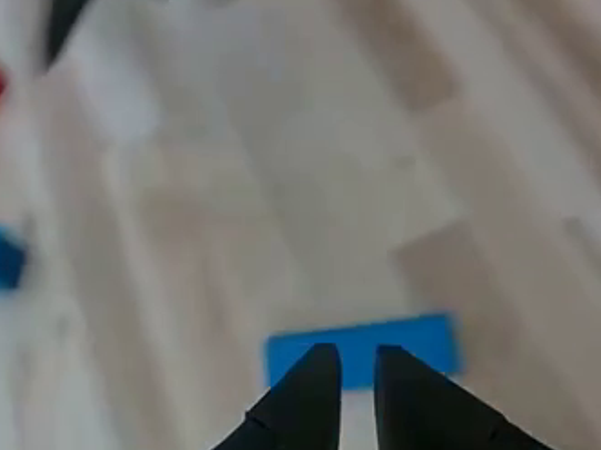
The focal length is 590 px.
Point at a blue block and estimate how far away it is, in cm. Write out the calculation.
Pixel: (422, 334)
Opposite edges: (358, 326), (366, 387)
Size in the image = √((366 - 358)² + (387 - 326)²) = 62 px
Actual size ≈ 3.0 cm
Distance from the camera = focal length · actual size / size in the image = 590 · 3.0 / 62 = 28.5 cm
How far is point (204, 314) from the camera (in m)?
0.322
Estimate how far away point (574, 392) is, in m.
0.272
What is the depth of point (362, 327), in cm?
29.0
